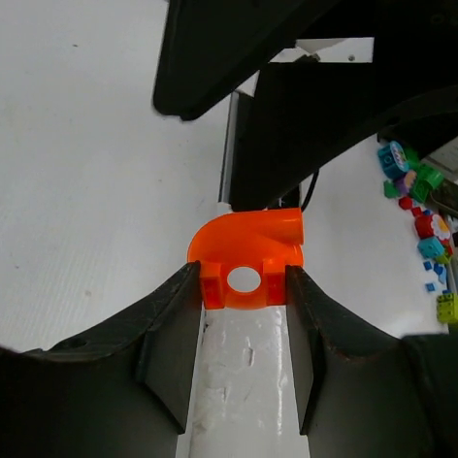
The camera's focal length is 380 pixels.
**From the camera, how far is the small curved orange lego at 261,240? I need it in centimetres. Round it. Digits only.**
14

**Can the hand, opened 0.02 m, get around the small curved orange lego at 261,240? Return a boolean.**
false

